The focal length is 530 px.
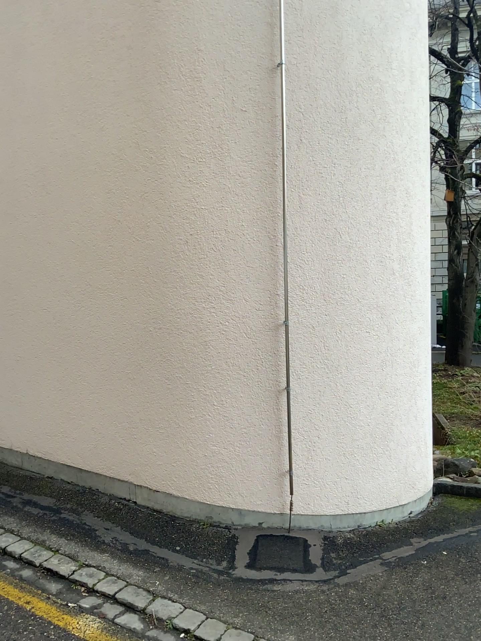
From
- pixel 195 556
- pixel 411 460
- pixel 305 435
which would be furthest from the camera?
pixel 411 460

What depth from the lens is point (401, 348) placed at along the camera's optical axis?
3617mm

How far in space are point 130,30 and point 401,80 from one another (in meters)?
1.78

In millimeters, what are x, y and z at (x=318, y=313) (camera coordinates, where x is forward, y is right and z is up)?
(3248, 480, 3)

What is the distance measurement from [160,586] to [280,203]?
2210mm

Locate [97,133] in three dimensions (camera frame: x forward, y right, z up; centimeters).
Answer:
(349, -93, 119)

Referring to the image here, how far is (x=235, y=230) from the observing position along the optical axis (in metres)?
3.20

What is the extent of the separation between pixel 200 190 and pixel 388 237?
1.27 meters

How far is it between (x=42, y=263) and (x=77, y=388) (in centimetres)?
95

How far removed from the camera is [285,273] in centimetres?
318

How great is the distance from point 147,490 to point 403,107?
308 cm

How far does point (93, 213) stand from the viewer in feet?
11.7

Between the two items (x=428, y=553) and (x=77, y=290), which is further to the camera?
(x=77, y=290)

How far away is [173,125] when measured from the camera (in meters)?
3.22

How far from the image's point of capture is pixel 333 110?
322 centimetres

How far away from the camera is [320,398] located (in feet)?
10.8

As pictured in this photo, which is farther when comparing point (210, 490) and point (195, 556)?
point (210, 490)

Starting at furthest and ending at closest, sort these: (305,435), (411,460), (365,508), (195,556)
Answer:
(411,460), (365,508), (305,435), (195,556)

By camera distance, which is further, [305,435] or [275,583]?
[305,435]

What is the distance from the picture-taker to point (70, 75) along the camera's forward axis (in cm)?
359

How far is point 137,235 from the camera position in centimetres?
341

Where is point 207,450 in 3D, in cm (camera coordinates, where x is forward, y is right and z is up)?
(334, -20, -86)

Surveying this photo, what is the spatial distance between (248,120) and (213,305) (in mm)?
1117
